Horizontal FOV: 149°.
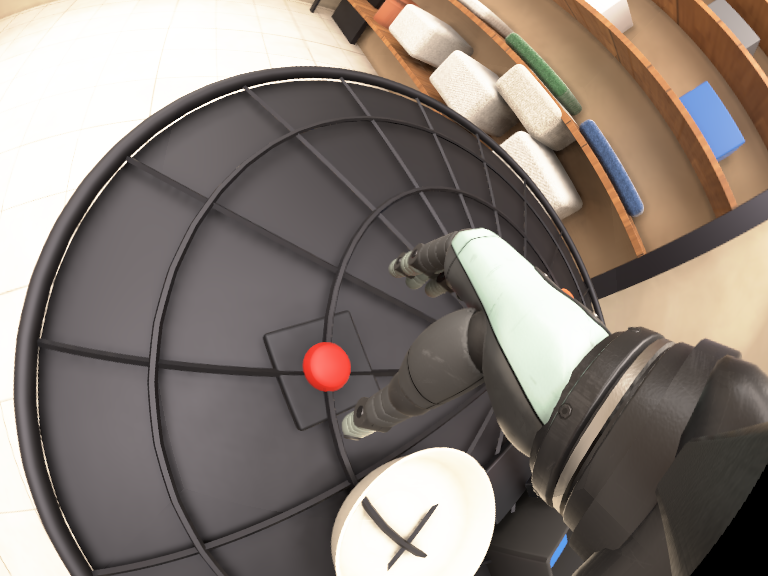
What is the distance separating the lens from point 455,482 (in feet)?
0.955

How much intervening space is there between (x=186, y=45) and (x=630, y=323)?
132.39 inches

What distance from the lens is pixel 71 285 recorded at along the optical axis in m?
0.169

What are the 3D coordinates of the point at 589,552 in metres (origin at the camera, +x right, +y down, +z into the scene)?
(0.043, 0.056, 0.033)

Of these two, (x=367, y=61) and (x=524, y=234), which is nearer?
(x=524, y=234)

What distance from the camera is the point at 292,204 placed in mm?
343

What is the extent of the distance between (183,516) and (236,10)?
10.937 ft

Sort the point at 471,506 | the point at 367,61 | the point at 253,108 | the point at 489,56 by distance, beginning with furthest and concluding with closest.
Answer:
the point at 367,61 > the point at 489,56 > the point at 253,108 > the point at 471,506

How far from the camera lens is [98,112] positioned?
812 millimetres

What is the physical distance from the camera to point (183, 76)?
1.160m

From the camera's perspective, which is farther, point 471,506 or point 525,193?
point 525,193

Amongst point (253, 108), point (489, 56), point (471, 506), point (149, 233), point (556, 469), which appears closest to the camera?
point (556, 469)

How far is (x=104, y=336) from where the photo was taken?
0.181 meters

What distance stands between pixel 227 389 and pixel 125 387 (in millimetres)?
100

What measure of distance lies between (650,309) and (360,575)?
1799 mm

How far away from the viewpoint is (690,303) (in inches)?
38.13

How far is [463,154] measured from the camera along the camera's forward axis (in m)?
0.652

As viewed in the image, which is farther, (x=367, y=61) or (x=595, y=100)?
(x=367, y=61)

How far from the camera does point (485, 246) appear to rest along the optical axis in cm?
11.6

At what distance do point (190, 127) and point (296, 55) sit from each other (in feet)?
7.344

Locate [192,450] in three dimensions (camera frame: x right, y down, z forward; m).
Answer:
(-0.169, 0.143, 0.195)

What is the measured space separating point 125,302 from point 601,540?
1.093 feet

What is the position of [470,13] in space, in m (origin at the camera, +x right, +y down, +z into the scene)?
(0.492, -1.562, 1.118)
